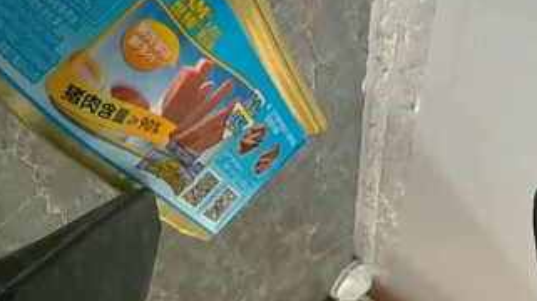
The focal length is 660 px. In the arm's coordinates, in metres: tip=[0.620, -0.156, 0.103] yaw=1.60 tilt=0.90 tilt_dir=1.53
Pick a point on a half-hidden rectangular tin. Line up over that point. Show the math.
Half-hidden rectangular tin: pixel (117, 24)
Spot straight below the gripper: (235, 126)
Gap right in the image ≈ -0.015 m
Gap up in the image ≈ 0.041 m
Image right, in the arm's axes = (cos(yaw), sin(yaw)) = (cos(1.60), sin(1.60)) = (-0.029, 1.000)
Image up, in the arm's axes = (-sin(yaw), cos(yaw)) = (-1.000, -0.029)
Move = gap right × image right + gap up × image up = -0.015 × (-0.029, 1.000) + 0.041 × (-1.000, -0.029) = (-0.041, -0.016) m
New position = tip + move = (0.620, -0.156) + (-0.041, -0.016) = (0.579, -0.172) m
Length of the move = √((-0.041)² + (-0.016)²) = 0.044 m
Lined up already (within 0.02 m)? 0.044 ≥ 0.02, so no
